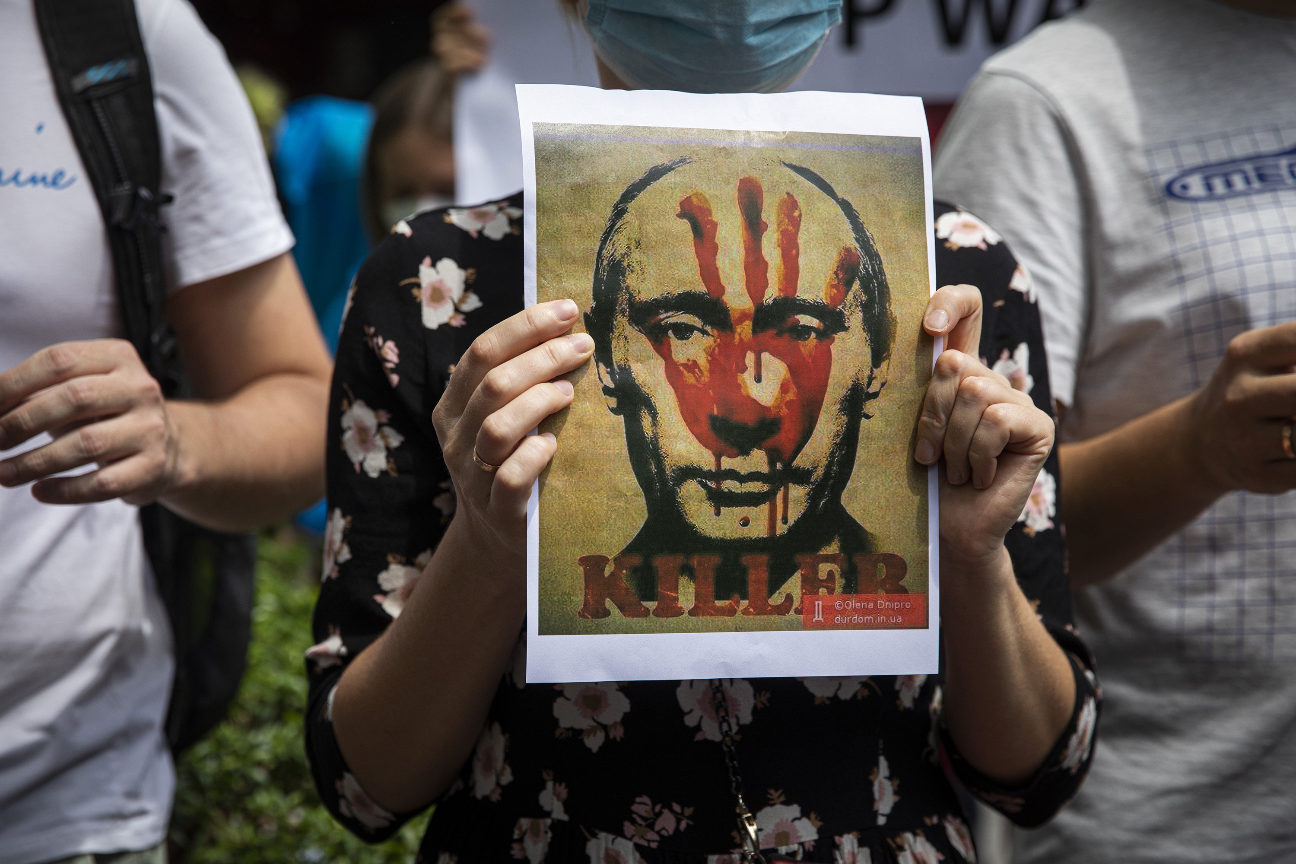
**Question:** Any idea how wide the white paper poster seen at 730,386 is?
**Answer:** about 17.9 cm

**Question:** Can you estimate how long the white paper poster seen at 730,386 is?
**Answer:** about 29.4 cm

